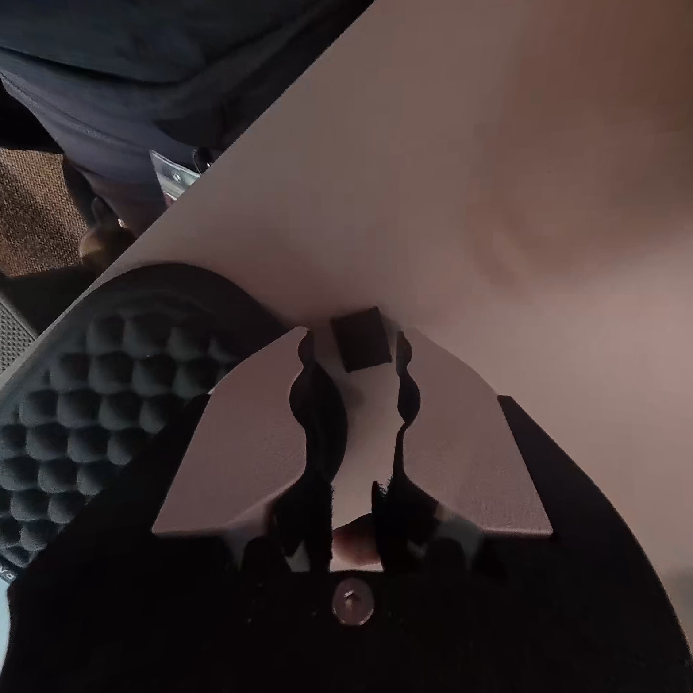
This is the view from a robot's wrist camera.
How much distance separates the camera from the small black square lego tile at (360, 344), in centimetres?
15.1 cm

Check whether point (13, 534) lies at a greater depth than point (272, 43). Reply YES or NO.
YES

How far would I have to move to get from the table at (533, 159) to the small black square lego tile at (360, 344) in a straight line, in centimetres?
9.4 cm

